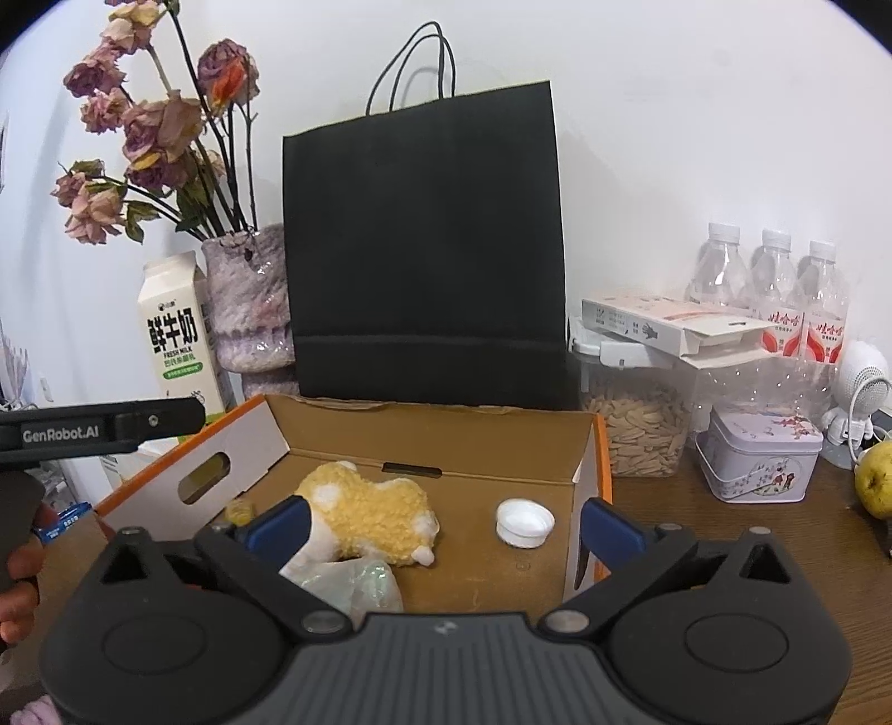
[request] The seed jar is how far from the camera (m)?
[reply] Close to 0.318 meters.
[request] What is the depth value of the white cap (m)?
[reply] I'd say 0.281 meters.
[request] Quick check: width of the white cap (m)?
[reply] 0.042 meters, roughly.
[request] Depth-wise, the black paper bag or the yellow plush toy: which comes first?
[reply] Looks like the yellow plush toy.
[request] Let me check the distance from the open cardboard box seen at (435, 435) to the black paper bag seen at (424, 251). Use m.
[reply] The distance is about 0.155 meters.
